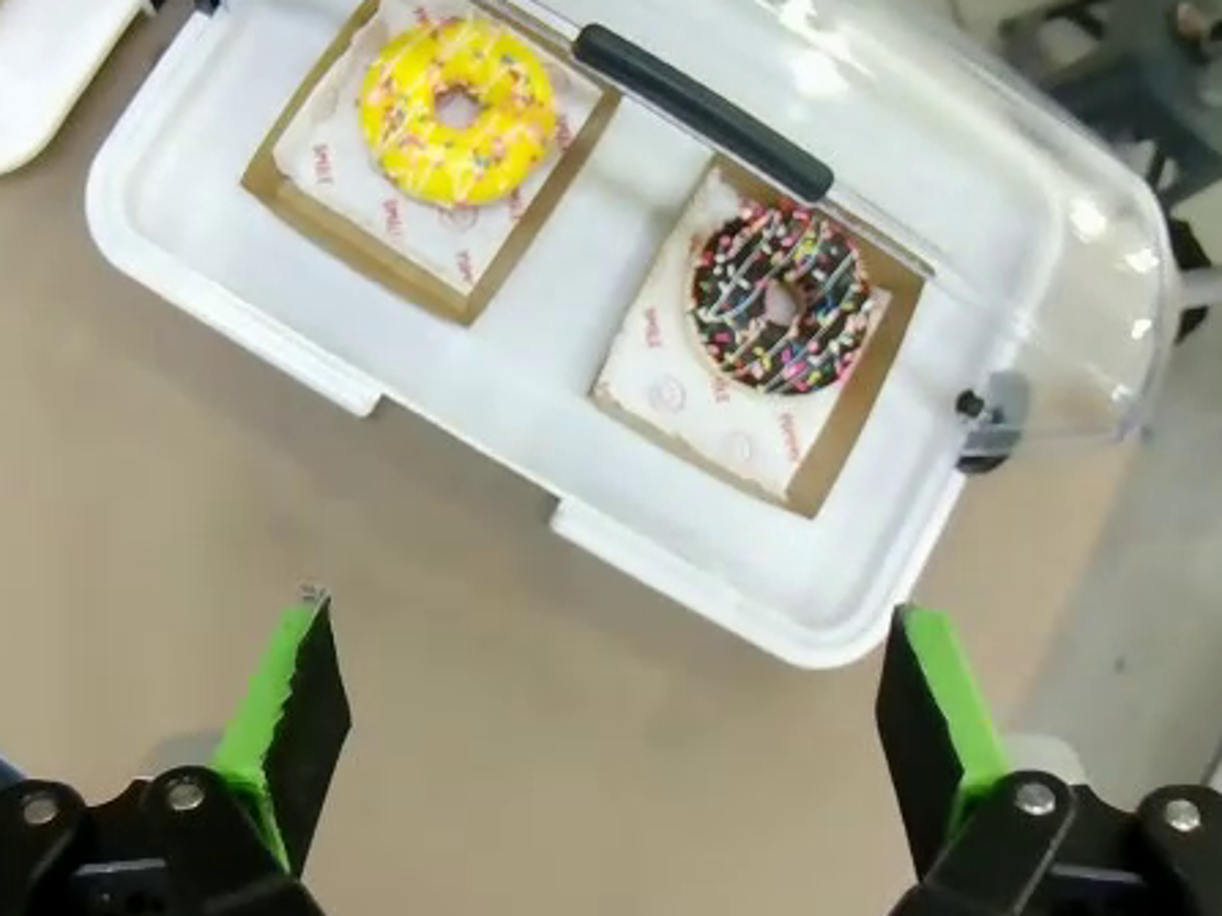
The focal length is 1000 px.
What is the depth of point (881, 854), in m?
0.499
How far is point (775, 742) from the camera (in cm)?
49.5
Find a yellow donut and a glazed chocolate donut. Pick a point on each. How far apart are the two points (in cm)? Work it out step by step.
Yellow donut: pixel (441, 162), depth ≈ 45.2 cm
Glazed chocolate donut: pixel (777, 283), depth ≈ 47.4 cm
Offset across the image ≈ 16.9 cm
Depth offset = 47.4 - 45.2 = 2.2 cm
Total distance = √(offset across the image² + depth offset²) = √(16.9² + 2.2²) = 17.0 cm
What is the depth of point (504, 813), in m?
0.471
